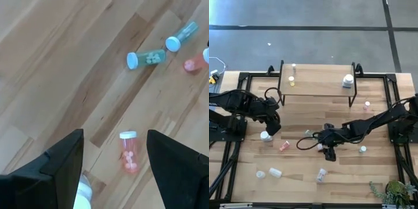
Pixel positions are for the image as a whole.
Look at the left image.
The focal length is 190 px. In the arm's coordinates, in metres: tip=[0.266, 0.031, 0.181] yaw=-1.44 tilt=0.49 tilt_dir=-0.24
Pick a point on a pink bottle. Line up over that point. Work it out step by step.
Pink bottle: at (129, 153)
Going straight down, the gripper lands at: (85, 130)
Offset right in the picture ≈ 0.070 m
Offset up in the picture ≈ -0.038 m
Picture right, in the arm's axes = (cos(yaw), sin(yaw)) = (cos(-1.44), sin(-1.44)) = (0.130, -0.991)
Picture up, in the arm's axes = (-sin(yaw), cos(yaw)) = (0.991, 0.130)
Move = offset right × picture right + offset up × picture up = 0.070 × (0.130, -0.991) + (-0.038) × (0.991, 0.130) = (-0.029, -0.074) m
New position = tip + move = (0.266, 0.031) + (-0.029, -0.074) = (0.237, -0.043) m
Distance to move = √((-0.029)² + (-0.074)²) = 0.079 m
Lined up before moving (within 0.02 m)? 0.079 ≥ 0.02, so no
